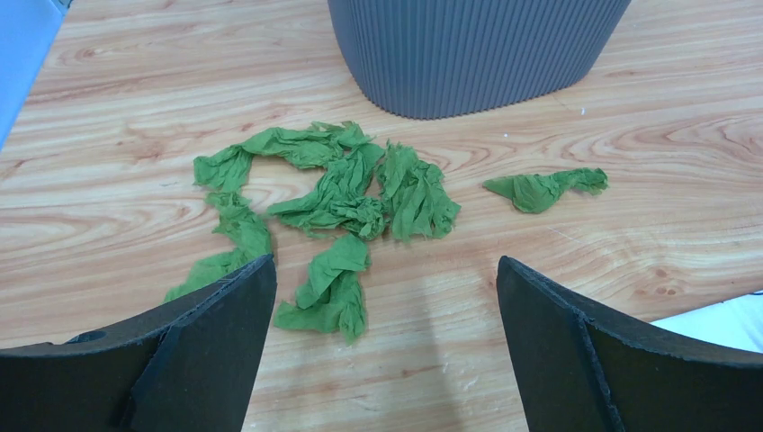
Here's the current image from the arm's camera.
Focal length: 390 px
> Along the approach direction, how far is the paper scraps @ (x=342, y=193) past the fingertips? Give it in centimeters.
Measured along the approach axis, the fingertips are short of the paper scraps @ (x=342, y=193) by 8.2 cm.
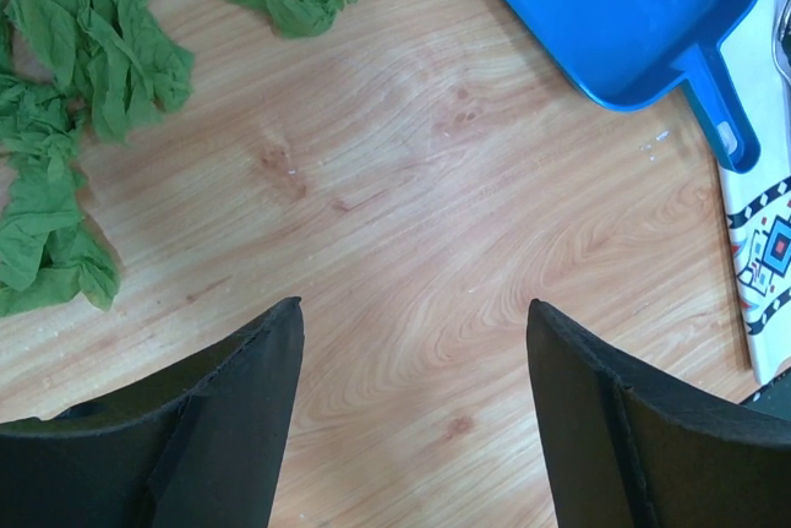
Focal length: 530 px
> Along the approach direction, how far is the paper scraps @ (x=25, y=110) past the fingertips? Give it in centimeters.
Measured along the approach axis, the fingertips are short of the paper scraps @ (x=25, y=110) by 6.6 cm.
